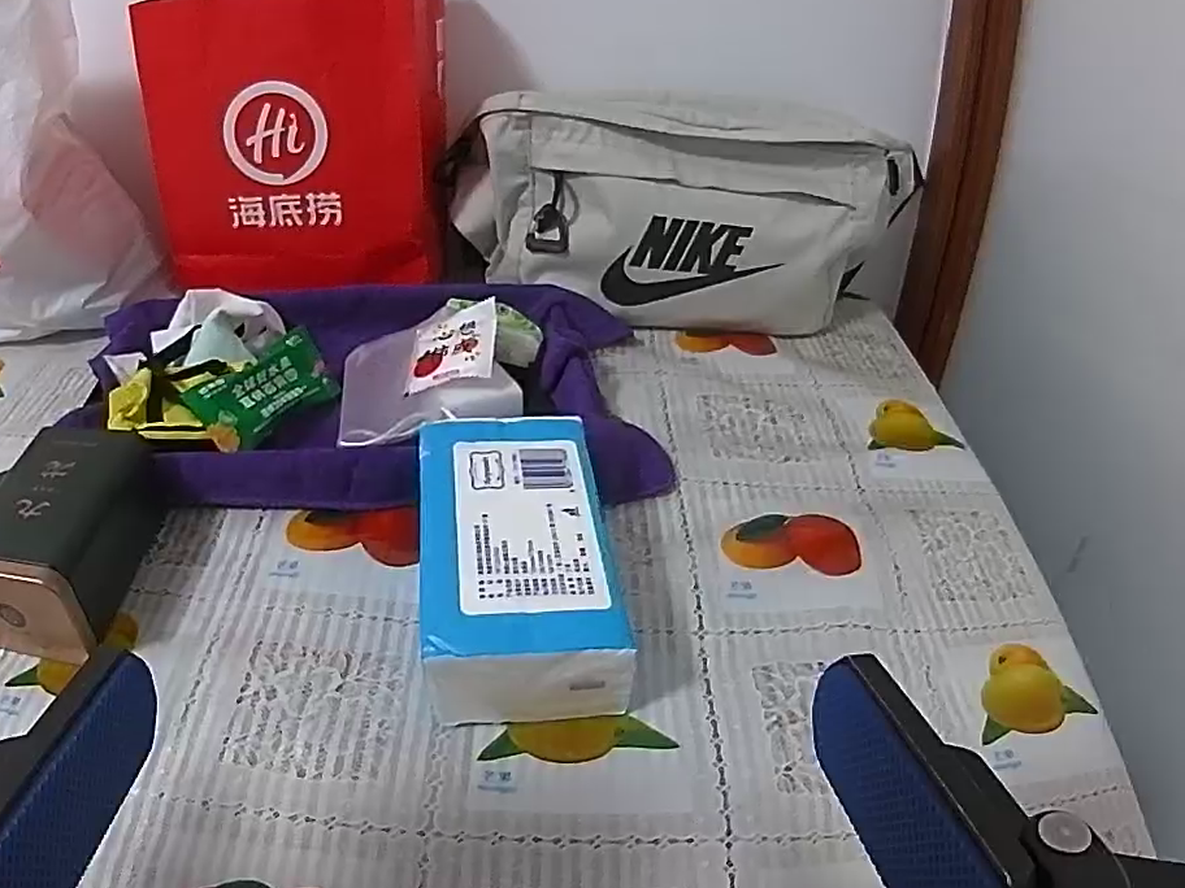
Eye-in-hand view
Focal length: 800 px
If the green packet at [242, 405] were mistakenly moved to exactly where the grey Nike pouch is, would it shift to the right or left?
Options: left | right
right
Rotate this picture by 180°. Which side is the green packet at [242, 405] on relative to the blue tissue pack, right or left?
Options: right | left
right
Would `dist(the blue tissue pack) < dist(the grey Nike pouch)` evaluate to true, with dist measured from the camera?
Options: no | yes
yes
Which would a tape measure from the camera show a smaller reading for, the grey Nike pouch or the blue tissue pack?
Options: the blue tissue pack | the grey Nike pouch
the blue tissue pack
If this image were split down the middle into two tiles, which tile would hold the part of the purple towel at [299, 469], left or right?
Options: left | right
left
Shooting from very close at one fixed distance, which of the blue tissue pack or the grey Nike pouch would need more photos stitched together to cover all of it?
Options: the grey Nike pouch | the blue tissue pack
the grey Nike pouch
